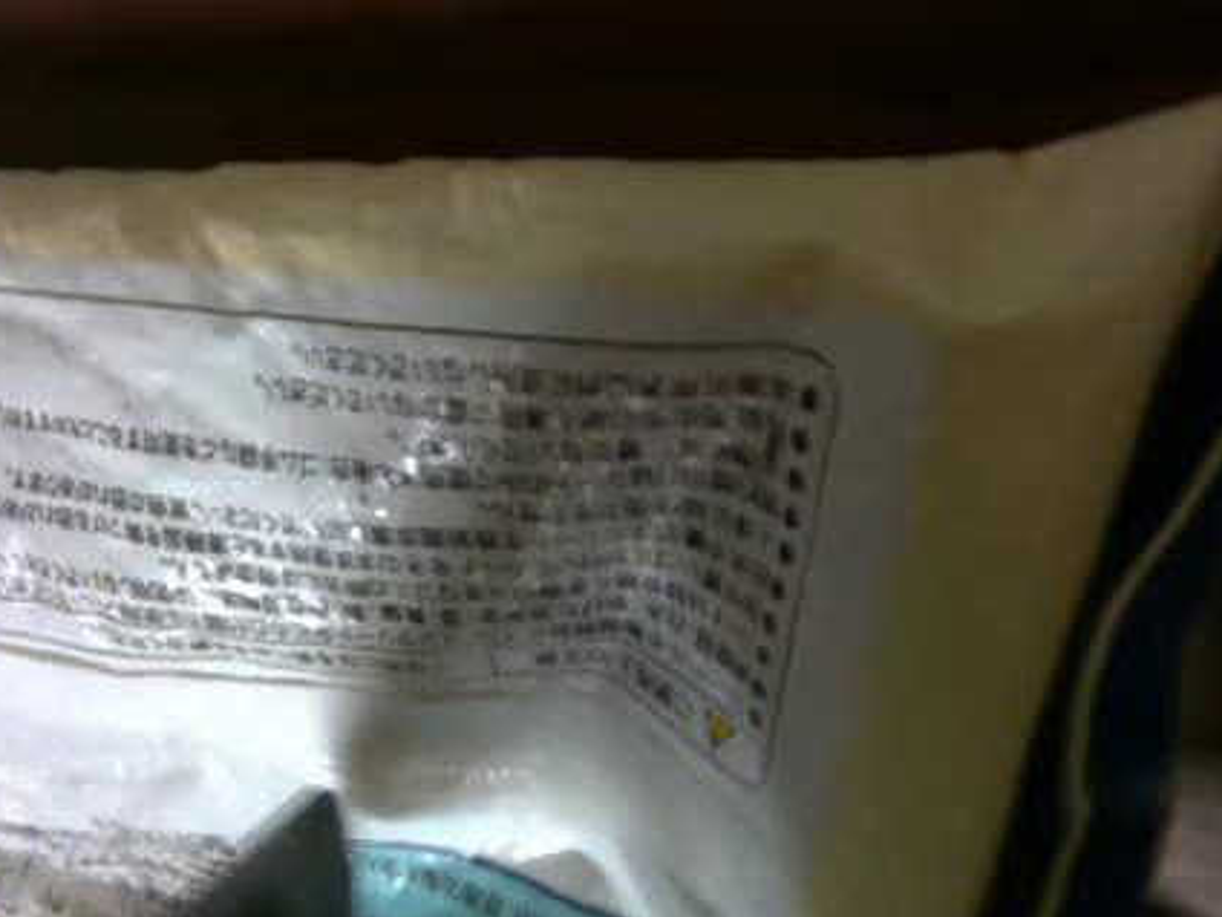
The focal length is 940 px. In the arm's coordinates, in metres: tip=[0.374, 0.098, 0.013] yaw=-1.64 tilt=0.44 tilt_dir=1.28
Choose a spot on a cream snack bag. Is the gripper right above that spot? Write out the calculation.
Cream snack bag: at (517, 500)
Where the gripper would land: (618, 858)
Gap right in the image ≈ -0.012 m
Gap up in the image ≈ 0.037 m
Image right, in the arm's axes = (cos(yaw), sin(yaw)) = (cos(-1.64), sin(-1.64)) = (-0.069, -0.998)
Image up, in the arm's axes = (-sin(yaw), cos(yaw)) = (0.998, -0.069)
Move = gap right × image right + gap up × image up = -0.012 × (-0.069, -0.998) + 0.037 × (0.998, -0.069) = (0.038, 0.009) m
New position = tip + move = (0.374, 0.098) + (0.038, 0.009) = (0.412, 0.107) m
Length of the move = √(0.038² + 0.009²) = 0.039 m
Lined up (within 0.02 m)? 0.039 ≥ 0.02, so no
